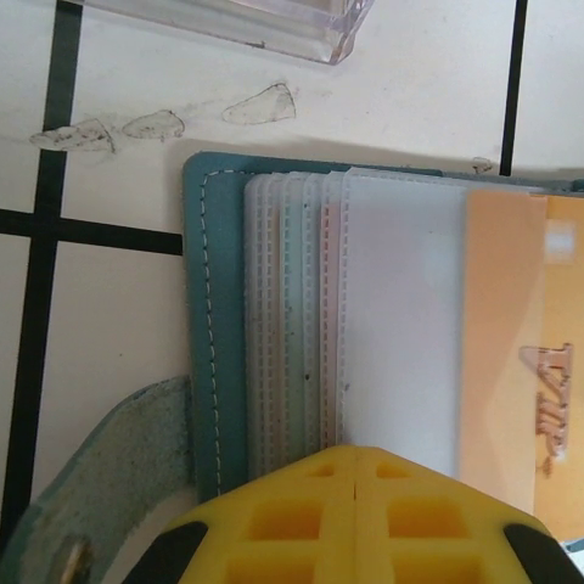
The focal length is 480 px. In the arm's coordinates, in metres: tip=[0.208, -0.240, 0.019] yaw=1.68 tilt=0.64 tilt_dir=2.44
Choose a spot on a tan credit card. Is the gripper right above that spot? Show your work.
Tan credit card: pixel (570, 353)
Going straight down, the gripper lands at: (327, 450)
Offset right in the picture: about 0.057 m
Offset up in the picture: about 0.019 m
Picture right, in the arm's axes = (cos(yaw), sin(yaw)) = (cos(1.68), sin(1.68)) = (-0.109, 0.994)
Picture up, in the arm's axes = (-sin(yaw), cos(yaw)) = (-0.994, -0.109)
Move = offset right * picture right + offset up * picture up = 0.057 * (-0.109, 0.994) + 0.019 * (-0.994, -0.109) = (-0.025, 0.055) m
Target = tip + move = (0.208, -0.240) + (-0.025, 0.055) = (0.183, -0.185) m
Distance to move = sqrt((-0.025)^2 + 0.055^2) = 0.060 m
Lined up (within 0.02 m)? 0.060 >= 0.02, so no
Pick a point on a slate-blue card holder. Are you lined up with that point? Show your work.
Slate-blue card holder: pixel (218, 304)
Going straight down, the gripper lands at: (327, 450)
Offset right in the picture: about -0.025 m
Offset up in the picture: about 0.033 m
Picture right, in the arm's axes = (cos(yaw), sin(yaw)) = (cos(1.68), sin(1.68)) = (-0.109, 0.994)
Picture up, in the arm's axes = (-sin(yaw), cos(yaw)) = (-0.994, -0.109)
Move = offset right * picture right + offset up * picture up = -0.025 * (-0.109, 0.994) + 0.033 * (-0.994, -0.109) = (-0.030, -0.028) m
Target = tip + move = (0.208, -0.240) + (-0.030, -0.028) = (0.178, -0.268) m
Distance to move = sqrt((-0.030)^2 + (-0.028)^2) = 0.041 m
Lined up (within 0.02 m)? 0.041 >= 0.02, so no
